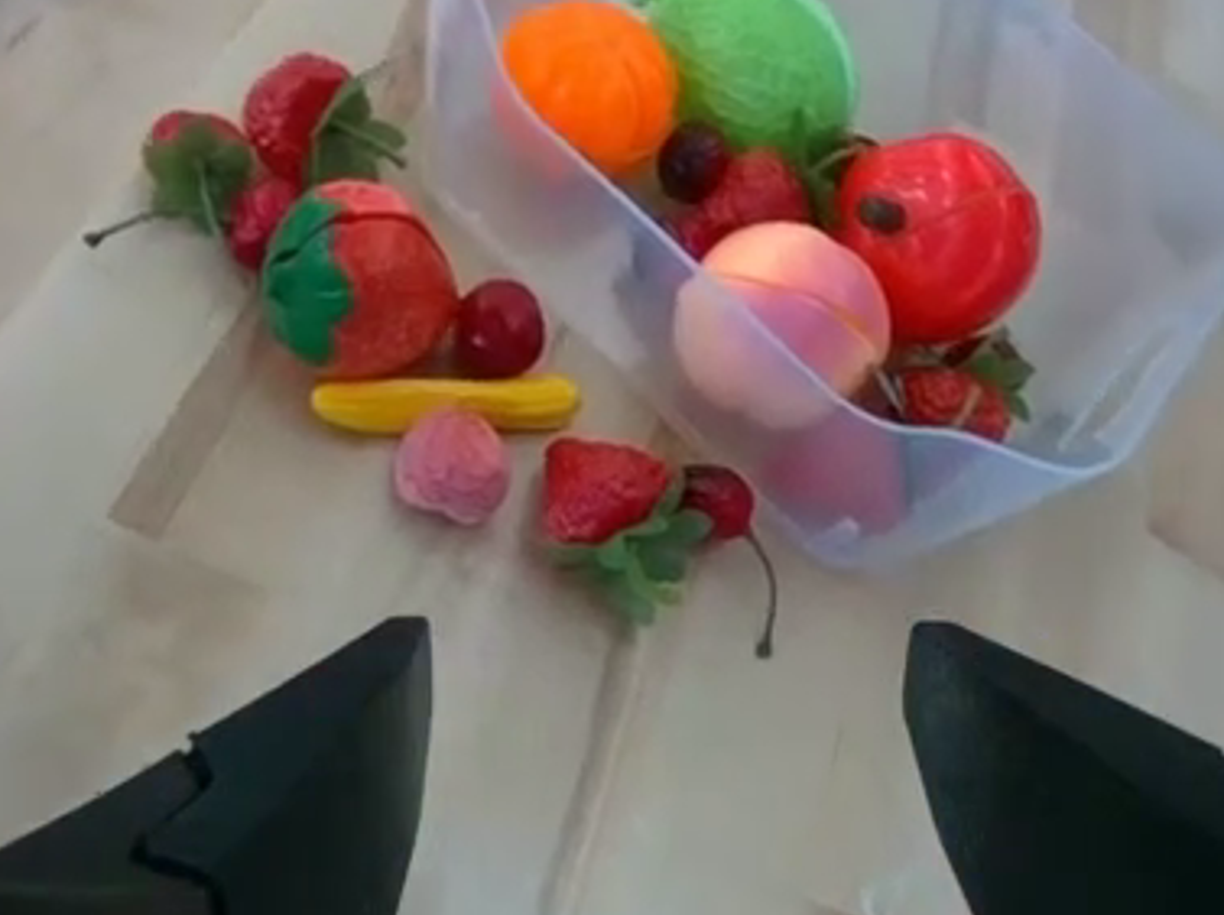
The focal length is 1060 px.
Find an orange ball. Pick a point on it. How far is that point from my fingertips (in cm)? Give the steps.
Where the fingertips would meet: at (674, 664), depth ≈ 11.0 cm
Orange ball: at (586, 60), depth ≈ 28.2 cm
Ahead = object depth − fingertip depth = 28.2 − 11.0 = 17.2 cm
Right of the fingertips ≈ -0.8 cm
Down from the fingertips ≈ -13.2 cm
Distance = √(ahead² + right² + down²) = √(17.2² + (-0.8)² + (-13.2)²) = 21.7 cm
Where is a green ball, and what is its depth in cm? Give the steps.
Location: (745, 27)
Edge pixels: (675, 67), (828, 12)
Size in pixels = √((828 − 675)² + (67 − 12)²) = 163 px
True size ≈ 4.7 cm
Depth = focal length × true size / size in pixels = 1060 × 4.7 / 163 = 30.6 cm
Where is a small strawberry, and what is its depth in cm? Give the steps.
Location: (621, 533)
Edge pixels: (546, 459), (685, 572)
Size in pixels = √((685 − 546)² + (572 − 459)²) = 179 px
True size ≈ 4.3 cm
Depth = focal length × true size / size in pixels = 1060 × 4.3 / 179 = 25.5 cm
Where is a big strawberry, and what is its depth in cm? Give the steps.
Location: (362, 303)
Edge pixels: (298, 202), (406, 364)
Size in pixels = √((406 − 298)² + (364 − 202)²) = 195 px
True size ≈ 4.3 cm
Depth = focal length × true size / size in pixels = 1060 × 4.3 / 195 = 23.4 cm
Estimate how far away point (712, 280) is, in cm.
24.1
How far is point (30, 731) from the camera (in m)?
0.210
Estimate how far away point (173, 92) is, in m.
0.286
